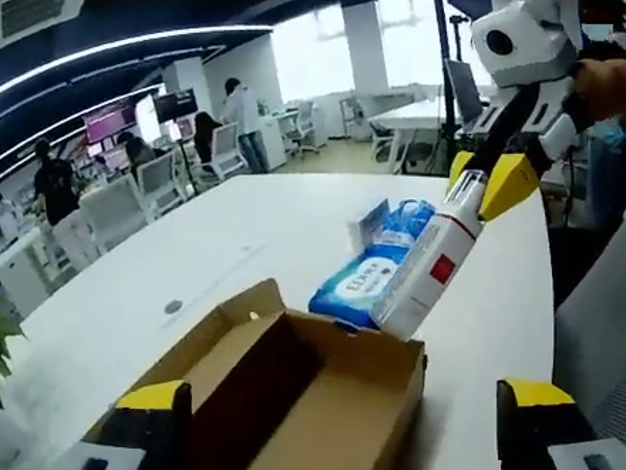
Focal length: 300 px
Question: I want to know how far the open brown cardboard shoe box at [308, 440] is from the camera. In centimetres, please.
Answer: 25.3 cm from the camera.

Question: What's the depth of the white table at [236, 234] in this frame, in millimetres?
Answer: It's roughly 737 mm from the lens.

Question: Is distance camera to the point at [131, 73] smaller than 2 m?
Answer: no

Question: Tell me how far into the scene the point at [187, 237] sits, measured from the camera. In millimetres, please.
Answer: The camera is 807 mm from the point at [187, 237].

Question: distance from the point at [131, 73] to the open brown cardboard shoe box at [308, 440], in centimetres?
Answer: Approximately 697.4 cm.

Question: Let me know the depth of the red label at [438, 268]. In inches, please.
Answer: Roughly 6.5 in.

